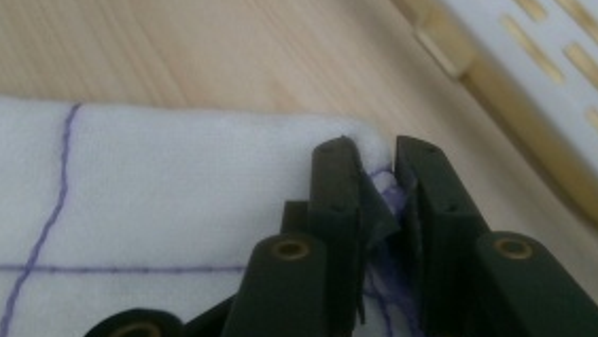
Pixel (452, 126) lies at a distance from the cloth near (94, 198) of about 0.095 meters.
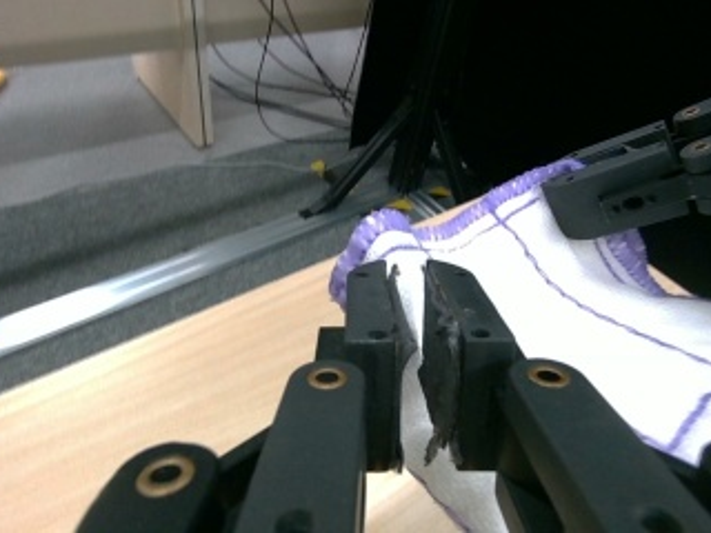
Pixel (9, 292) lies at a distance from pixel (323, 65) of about 1.459 meters.
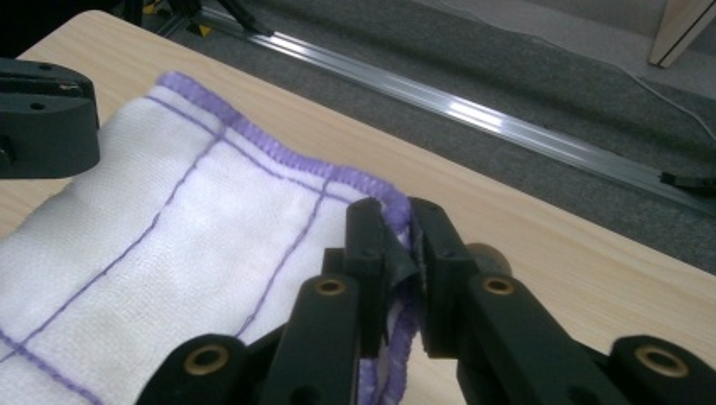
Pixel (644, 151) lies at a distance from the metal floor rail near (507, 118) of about 0.396 meters.
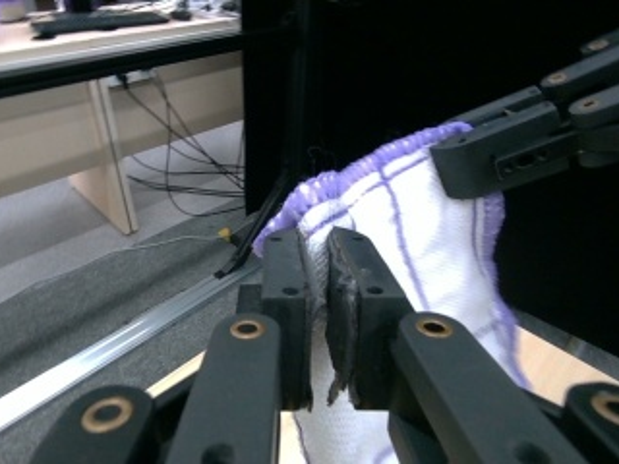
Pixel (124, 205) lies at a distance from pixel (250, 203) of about 0.477 meters.
